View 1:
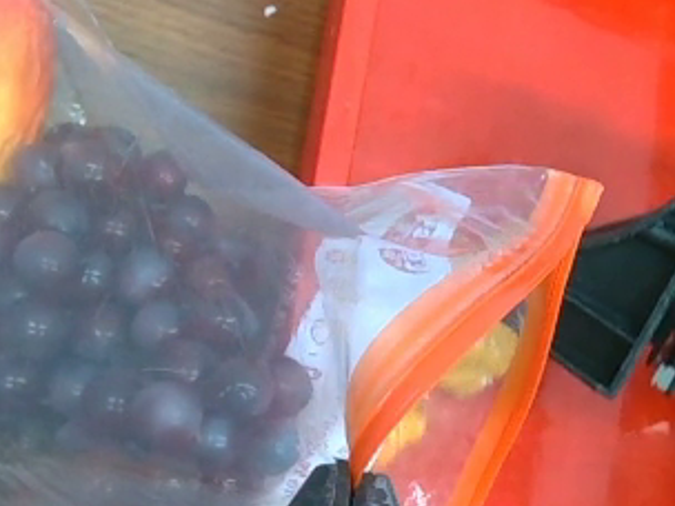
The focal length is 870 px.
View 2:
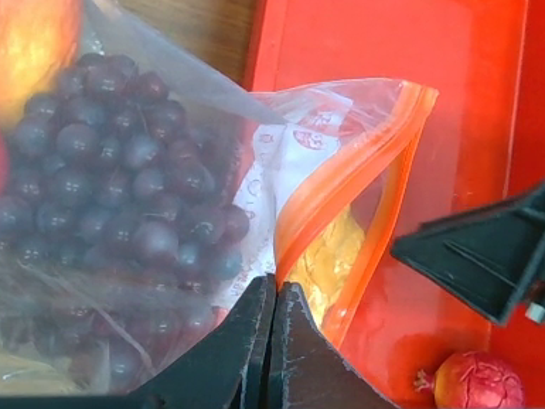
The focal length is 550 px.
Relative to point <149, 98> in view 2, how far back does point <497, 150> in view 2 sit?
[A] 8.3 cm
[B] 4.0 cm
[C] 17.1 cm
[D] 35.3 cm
[C]
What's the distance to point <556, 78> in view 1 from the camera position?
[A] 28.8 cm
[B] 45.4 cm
[B]
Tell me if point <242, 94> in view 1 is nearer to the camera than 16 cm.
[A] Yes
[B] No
[B]
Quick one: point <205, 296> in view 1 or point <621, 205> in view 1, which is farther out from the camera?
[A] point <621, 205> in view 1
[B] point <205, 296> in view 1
[A]
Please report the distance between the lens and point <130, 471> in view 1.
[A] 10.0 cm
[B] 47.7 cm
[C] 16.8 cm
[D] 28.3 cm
[D]
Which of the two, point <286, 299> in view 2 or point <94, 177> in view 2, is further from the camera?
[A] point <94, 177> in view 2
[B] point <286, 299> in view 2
[A]
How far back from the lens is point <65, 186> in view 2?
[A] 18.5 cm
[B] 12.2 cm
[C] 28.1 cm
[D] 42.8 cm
[C]
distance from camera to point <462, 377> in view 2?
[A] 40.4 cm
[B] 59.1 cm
[A]
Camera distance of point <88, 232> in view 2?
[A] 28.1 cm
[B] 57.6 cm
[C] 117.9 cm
[A]
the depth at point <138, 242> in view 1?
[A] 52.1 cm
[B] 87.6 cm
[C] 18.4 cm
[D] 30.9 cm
[D]
